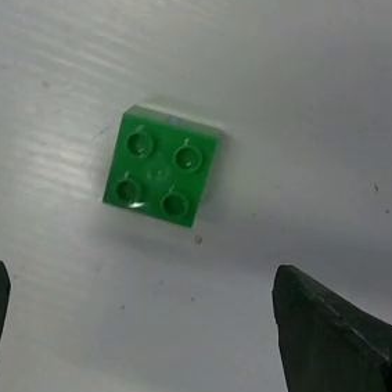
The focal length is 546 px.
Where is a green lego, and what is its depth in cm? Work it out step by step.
Position in the image: (163, 168)
Edges: (114, 151), (207, 179)
Size in pixels = √((207 - 114)² + (179 - 151)²) = 97 px
Actual size ≈ 3.2 cm
Depth = focal length × actual size / size in pixels = 546 × 3.2 / 97 = 18.0 cm
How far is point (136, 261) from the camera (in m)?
0.20
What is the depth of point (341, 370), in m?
0.09
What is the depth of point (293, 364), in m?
0.13
